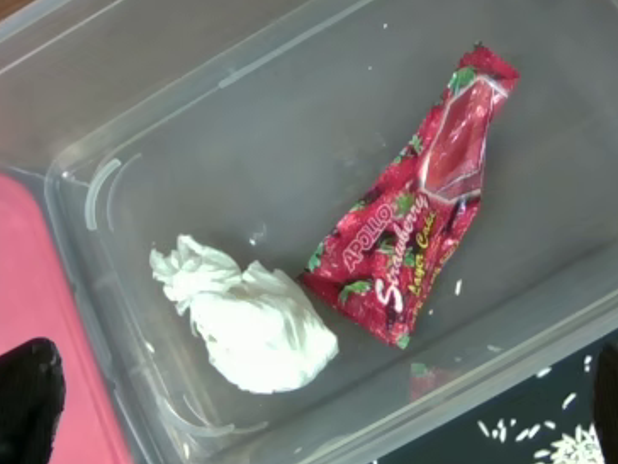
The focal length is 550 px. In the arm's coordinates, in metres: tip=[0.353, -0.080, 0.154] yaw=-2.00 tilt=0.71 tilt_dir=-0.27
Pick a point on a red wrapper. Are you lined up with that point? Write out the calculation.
Red wrapper: at (386, 250)
Spot straight below the gripper: (374, 336)
Gap right in the image ≈ 0.007 m
Gap up in the image ≈ 0.036 m
Image right, in the arm's axes = (cos(yaw), sin(yaw)) = (cos(-2.00), sin(-2.00)) = (-0.416, -0.909)
Image up, in the arm's axes = (-sin(yaw), cos(yaw)) = (0.909, -0.416)
Move = gap right * image right + gap up * image up = 0.007 * (-0.416, -0.909) + 0.036 * (0.909, -0.416) = (0.030, -0.021) m
Target = tip + move = (0.353, -0.080) + (0.030, -0.021) = (0.383, -0.101) m
Distance to move = sqrt(0.030^2 + (-0.021)^2) = 0.037 m
Lined up (within 0.02 m)? 0.037 >= 0.02, so no
